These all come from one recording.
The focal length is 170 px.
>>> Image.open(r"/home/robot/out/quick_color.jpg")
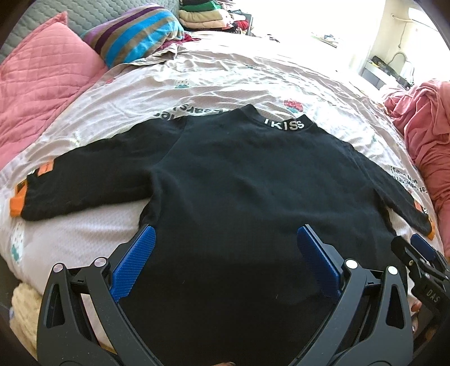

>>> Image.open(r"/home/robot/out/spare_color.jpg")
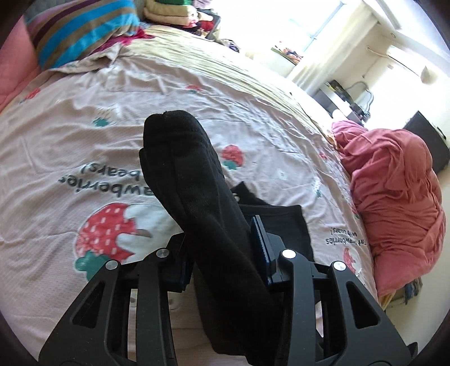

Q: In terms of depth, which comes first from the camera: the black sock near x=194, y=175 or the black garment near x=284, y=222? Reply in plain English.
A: Looking at the black sock near x=194, y=175 and the black garment near x=284, y=222, the camera sits closer to the black sock.
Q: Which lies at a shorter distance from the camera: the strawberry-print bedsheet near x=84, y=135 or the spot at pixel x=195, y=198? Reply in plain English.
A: Between the spot at pixel x=195, y=198 and the strawberry-print bedsheet near x=84, y=135, the nearer to the camera turns out to be the spot at pixel x=195, y=198.
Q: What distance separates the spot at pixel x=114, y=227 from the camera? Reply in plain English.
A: Looking through the camera, the spot at pixel x=114, y=227 is about 192 mm away.
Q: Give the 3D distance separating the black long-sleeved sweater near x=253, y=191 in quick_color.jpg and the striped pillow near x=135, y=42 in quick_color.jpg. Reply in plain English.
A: Going straight from the black long-sleeved sweater near x=253, y=191 in quick_color.jpg to the striped pillow near x=135, y=42 in quick_color.jpg covers 724 mm.
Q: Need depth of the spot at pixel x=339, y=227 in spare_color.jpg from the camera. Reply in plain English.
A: Relative to the camera, the spot at pixel x=339, y=227 in spare_color.jpg sits at a depth of 433 mm.
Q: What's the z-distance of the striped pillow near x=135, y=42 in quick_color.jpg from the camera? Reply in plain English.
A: Relative to the camera, the striped pillow near x=135, y=42 in quick_color.jpg sits at a depth of 457 mm.
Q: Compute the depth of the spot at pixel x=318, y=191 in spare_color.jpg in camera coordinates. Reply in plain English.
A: Looking through the camera, the spot at pixel x=318, y=191 in spare_color.jpg is about 474 mm away.
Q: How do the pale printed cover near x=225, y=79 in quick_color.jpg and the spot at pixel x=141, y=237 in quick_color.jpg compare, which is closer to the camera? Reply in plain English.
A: Between the pale printed cover near x=225, y=79 in quick_color.jpg and the spot at pixel x=141, y=237 in quick_color.jpg, the one that comes first in depth is the spot at pixel x=141, y=237 in quick_color.jpg.
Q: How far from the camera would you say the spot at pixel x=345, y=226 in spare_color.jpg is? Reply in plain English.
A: Relative to the camera, the spot at pixel x=345, y=226 in spare_color.jpg sits at a depth of 447 mm.
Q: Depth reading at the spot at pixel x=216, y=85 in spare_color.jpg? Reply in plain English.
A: In camera coordinates, the spot at pixel x=216, y=85 in spare_color.jpg has a depth of 540 mm.
